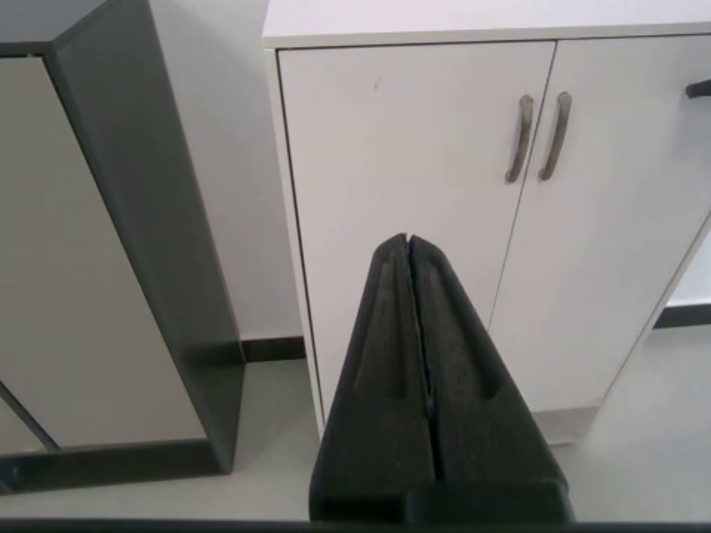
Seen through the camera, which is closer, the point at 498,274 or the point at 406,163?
the point at 406,163

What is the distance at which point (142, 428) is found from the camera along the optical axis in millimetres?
750

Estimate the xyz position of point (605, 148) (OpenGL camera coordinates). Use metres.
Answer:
(0.248, 0.117, -0.485)

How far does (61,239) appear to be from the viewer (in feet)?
1.661

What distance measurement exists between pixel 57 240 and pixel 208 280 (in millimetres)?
308

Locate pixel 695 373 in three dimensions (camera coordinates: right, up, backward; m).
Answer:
(0.700, -0.221, -0.993)

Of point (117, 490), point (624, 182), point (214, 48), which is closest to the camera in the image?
point (624, 182)

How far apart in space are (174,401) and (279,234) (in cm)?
31.3

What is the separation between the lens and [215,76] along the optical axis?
26.40 inches

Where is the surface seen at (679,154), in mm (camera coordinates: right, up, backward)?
(328, 113, -492)

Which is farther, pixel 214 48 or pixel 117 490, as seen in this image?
pixel 117 490

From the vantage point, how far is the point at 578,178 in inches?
19.92

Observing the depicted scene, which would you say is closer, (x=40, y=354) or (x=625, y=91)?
(x=625, y=91)

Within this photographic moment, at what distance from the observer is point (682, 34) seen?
1.364 ft

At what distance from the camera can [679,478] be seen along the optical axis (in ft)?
2.838

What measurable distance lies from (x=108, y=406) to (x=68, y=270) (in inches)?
10.36

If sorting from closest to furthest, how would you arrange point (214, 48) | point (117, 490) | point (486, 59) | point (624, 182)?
point (486, 59), point (624, 182), point (214, 48), point (117, 490)

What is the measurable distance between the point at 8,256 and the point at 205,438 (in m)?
0.408

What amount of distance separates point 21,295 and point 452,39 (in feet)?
1.715

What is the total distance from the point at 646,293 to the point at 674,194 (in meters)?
0.155

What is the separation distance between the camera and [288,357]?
1.044 metres

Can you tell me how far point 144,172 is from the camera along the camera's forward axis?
1.834 feet

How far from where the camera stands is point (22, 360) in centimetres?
62.9
